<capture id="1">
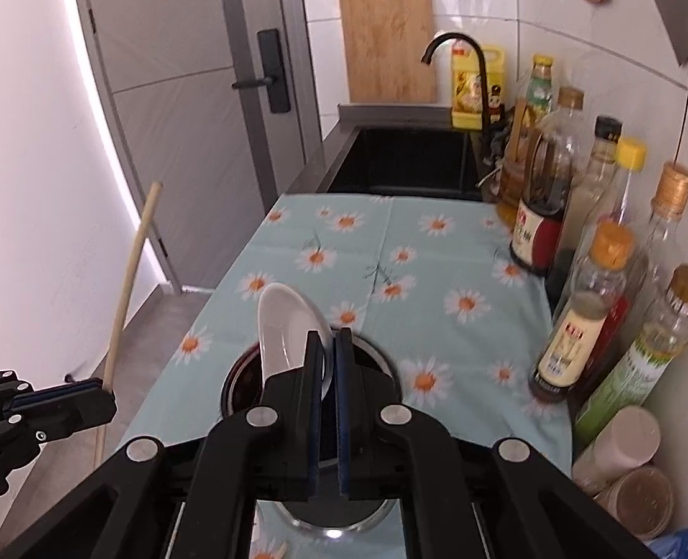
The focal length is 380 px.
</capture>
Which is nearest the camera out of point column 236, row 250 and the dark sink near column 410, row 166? The dark sink near column 410, row 166
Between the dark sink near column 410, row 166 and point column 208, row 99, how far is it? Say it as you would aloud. Seventy-four centimetres
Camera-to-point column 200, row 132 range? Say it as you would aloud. One hundred twenty-six centimetres
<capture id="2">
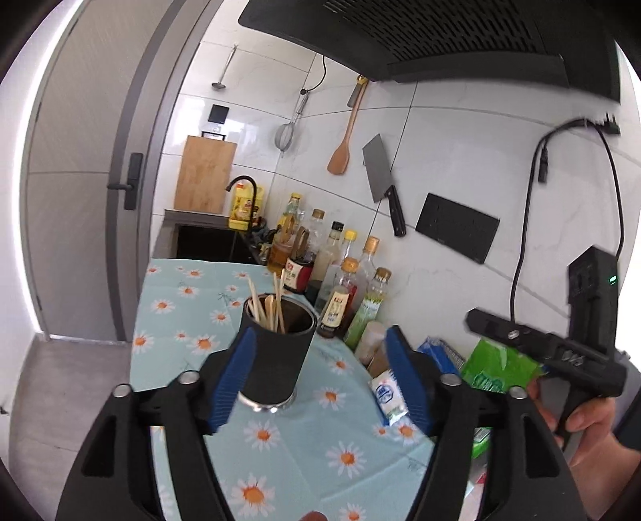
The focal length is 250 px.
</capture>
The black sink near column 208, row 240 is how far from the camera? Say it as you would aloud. One hundred twelve centimetres
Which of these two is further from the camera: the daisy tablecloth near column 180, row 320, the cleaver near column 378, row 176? The cleaver
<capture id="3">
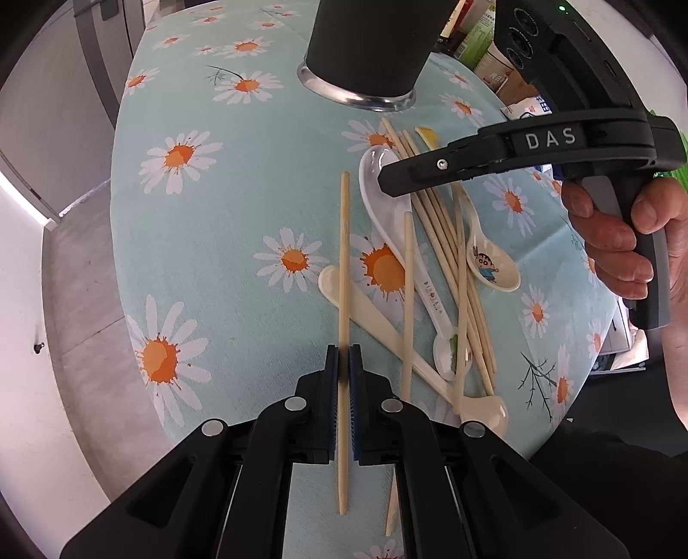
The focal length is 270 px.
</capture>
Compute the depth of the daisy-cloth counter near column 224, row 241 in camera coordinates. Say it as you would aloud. Thirteen centimetres
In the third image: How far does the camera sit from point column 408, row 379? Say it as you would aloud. Thirteen centimetres
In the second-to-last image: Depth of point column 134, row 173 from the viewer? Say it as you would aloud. Eighty-seven centimetres
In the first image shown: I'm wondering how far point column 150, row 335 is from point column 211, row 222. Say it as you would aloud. Sixty-six centimetres
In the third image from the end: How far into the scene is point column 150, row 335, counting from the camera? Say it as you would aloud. One hundred sixty-seven centimetres
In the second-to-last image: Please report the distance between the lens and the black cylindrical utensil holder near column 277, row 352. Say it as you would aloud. Thirty-one centimetres
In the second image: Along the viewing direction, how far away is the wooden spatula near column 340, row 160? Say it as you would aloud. Seventy-four centimetres
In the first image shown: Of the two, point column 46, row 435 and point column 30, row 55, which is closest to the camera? Point column 46, row 435
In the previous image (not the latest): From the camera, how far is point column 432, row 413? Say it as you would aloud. Seven centimetres
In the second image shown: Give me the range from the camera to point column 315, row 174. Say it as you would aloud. Eighty-nine centimetres
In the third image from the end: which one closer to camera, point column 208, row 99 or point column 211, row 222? Point column 208, row 99
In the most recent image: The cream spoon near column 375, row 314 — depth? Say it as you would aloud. Fourteen centimetres
